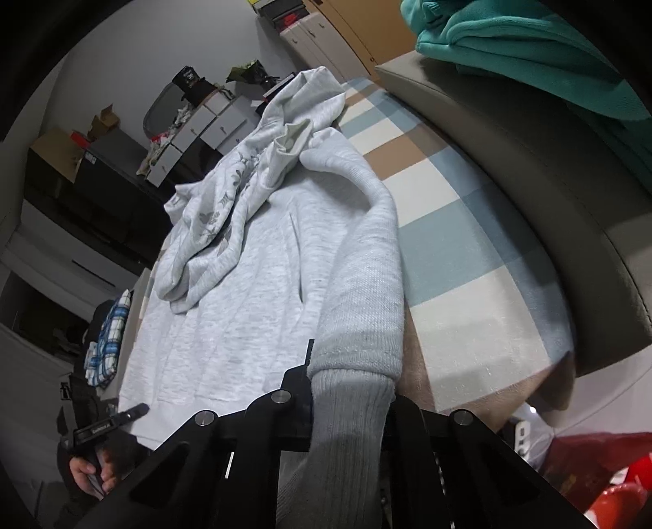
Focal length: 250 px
the point at (410, 244) depth beyond the point at (393, 341):
71mm.
3D dist the point at (518, 405) to the point at (339, 122):
404mm.
nearer of the point at (363, 495) and the point at (163, 139):
The point at (363, 495).
farther target (the point at (518, 405), the point at (339, 122)):
The point at (339, 122).
